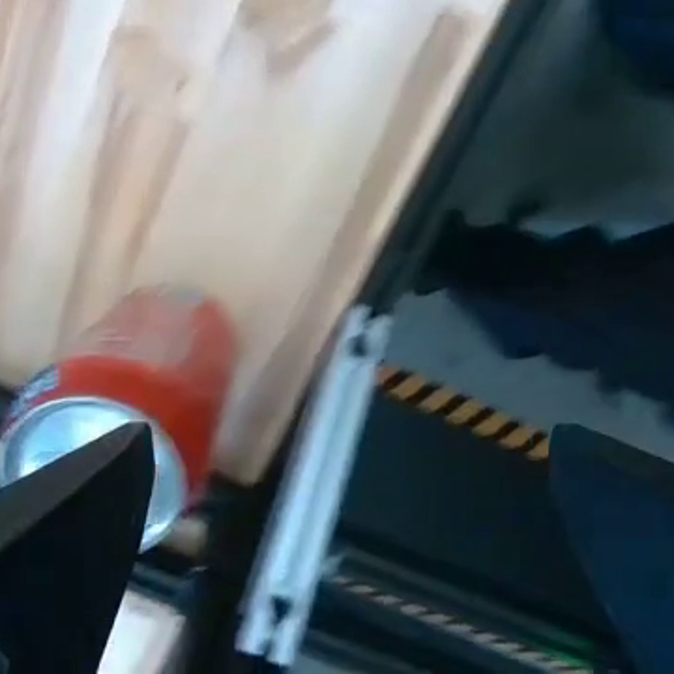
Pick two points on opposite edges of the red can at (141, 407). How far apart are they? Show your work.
True size ≈ 5.5 cm
Endpoints: (51, 367), (212, 439)
Size in pixels = √((212 - 51)² + (439 - 367)²) = 176 px
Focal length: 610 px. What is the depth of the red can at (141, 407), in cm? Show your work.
Distance from the camera = focal length · true size / size in pixels = 610 · 5.5 / 176 = 19.1 cm
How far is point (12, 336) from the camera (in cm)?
29.6
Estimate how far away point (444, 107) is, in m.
0.262
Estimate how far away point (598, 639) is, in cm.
35.7
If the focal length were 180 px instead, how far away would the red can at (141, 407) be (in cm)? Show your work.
Distance from the camera = focal length · true size / size in pixels = 180 · 5.5 / 176 = 5.6 cm
